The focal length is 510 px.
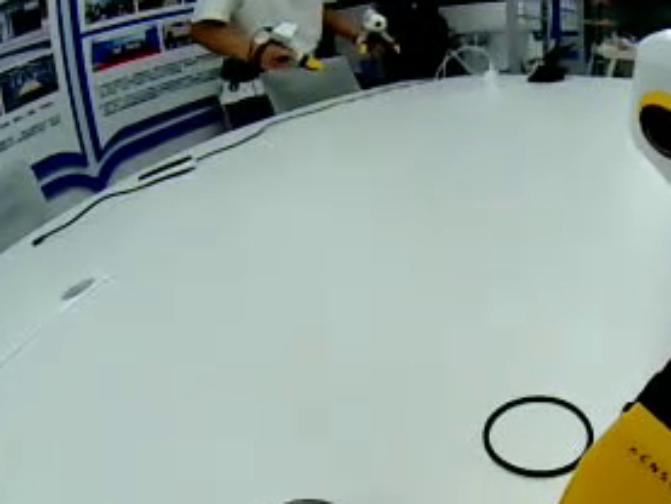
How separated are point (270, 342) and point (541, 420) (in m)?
0.160

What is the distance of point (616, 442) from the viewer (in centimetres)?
8.9

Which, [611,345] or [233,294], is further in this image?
[233,294]

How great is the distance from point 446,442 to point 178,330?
0.697ft

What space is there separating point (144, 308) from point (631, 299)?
1.129ft

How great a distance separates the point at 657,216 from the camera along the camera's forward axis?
342 millimetres

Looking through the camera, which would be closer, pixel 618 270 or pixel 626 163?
pixel 618 270

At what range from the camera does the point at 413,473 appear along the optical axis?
175 mm

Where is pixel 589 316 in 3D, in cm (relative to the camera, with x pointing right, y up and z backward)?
(13.0, -3.1, -24.0)

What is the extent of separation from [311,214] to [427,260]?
177 millimetres

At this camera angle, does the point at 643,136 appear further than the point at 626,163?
No

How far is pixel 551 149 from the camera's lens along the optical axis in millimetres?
566

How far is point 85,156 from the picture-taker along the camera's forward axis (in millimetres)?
2162

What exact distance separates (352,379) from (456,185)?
0.961 ft

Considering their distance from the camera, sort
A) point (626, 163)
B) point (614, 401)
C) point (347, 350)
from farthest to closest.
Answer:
point (626, 163)
point (347, 350)
point (614, 401)

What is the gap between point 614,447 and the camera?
0.090m

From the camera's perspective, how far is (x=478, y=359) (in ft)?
0.751

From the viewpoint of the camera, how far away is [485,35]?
100.78 inches

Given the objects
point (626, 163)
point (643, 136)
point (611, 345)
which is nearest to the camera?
point (643, 136)

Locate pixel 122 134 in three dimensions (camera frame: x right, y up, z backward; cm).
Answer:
(-105.5, 60.1, -230.4)

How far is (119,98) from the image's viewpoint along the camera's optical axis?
224.9 cm

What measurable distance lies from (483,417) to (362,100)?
4.098 feet

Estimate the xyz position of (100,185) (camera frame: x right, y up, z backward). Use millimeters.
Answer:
(-1130, 364, -2254)
